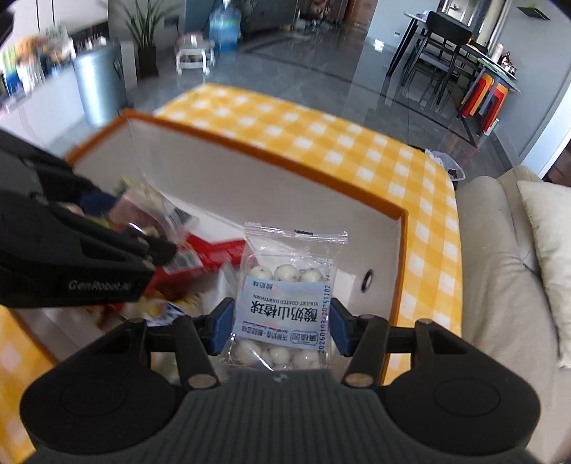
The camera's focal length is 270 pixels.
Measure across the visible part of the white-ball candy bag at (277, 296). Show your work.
Real size ≈ 4.9 cm
Opposite edges: (237, 291), (329, 304)
Size in the image = √((329 - 237)² + (304 - 291)²) = 93 px
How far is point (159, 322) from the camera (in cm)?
16.3
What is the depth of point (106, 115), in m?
0.98
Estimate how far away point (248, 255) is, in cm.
15.1
